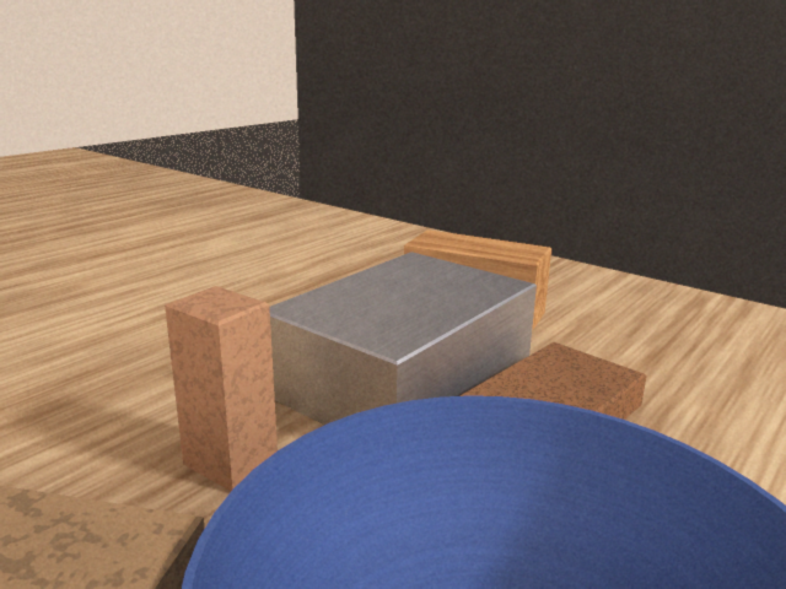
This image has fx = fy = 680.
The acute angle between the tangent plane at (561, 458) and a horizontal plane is 74 degrees.
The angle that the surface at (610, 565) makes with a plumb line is 29 degrees.
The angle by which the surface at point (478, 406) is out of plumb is 7 degrees.
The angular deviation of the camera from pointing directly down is 68 degrees.
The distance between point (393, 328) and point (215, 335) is 2.5 inches.
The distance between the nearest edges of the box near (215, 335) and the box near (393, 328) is 0.9 inches.
